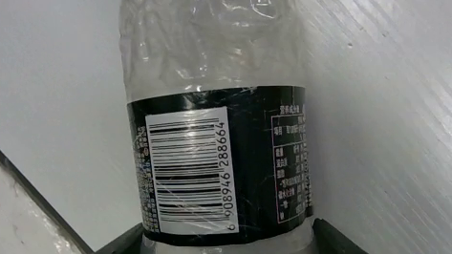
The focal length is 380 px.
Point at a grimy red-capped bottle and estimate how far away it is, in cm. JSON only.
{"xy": [212, 45], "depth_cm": 10.9}
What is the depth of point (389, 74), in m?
0.135
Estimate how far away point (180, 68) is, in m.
0.108
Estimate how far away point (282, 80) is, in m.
0.117
